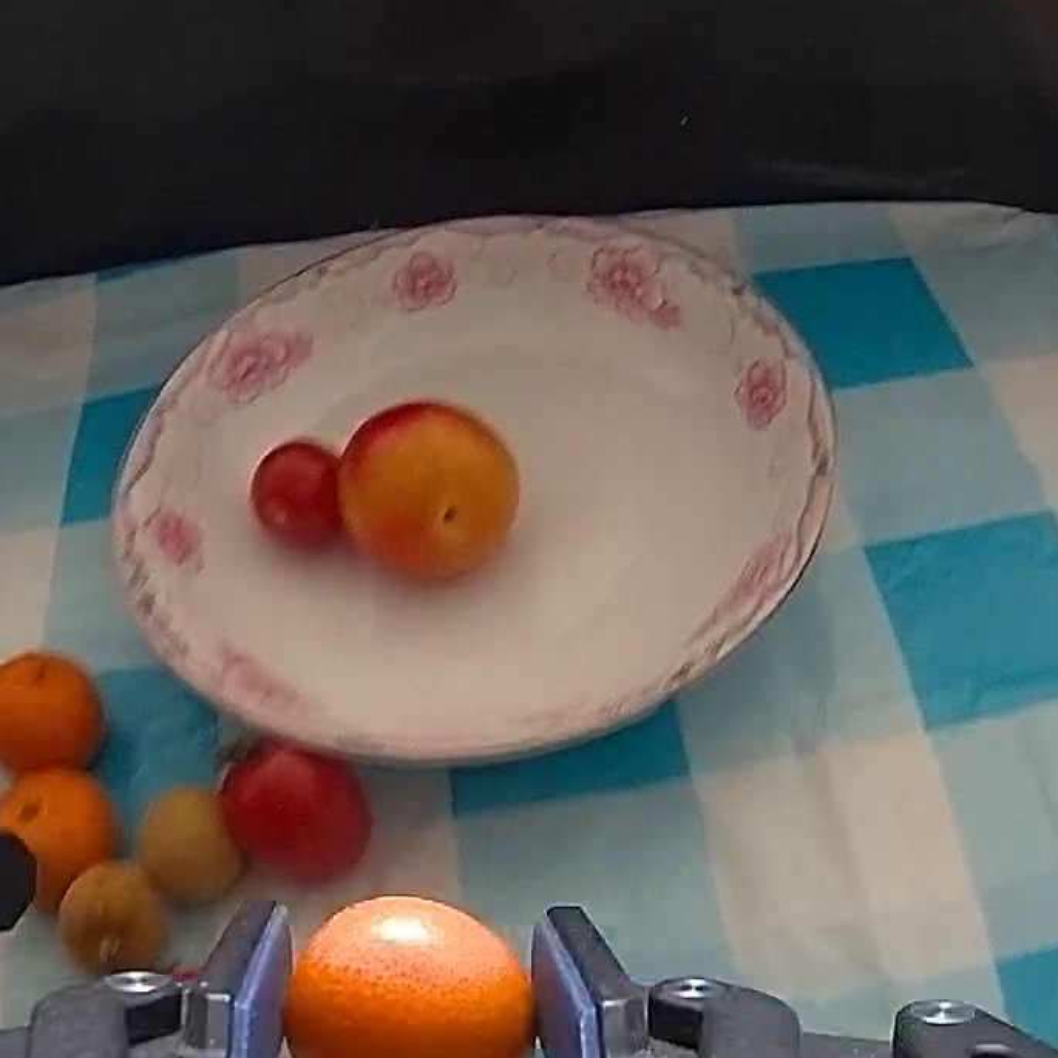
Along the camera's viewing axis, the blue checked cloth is 233 millimetres out.
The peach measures 44 millimetres across.
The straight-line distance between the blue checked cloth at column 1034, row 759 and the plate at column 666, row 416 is 133 millimetres.
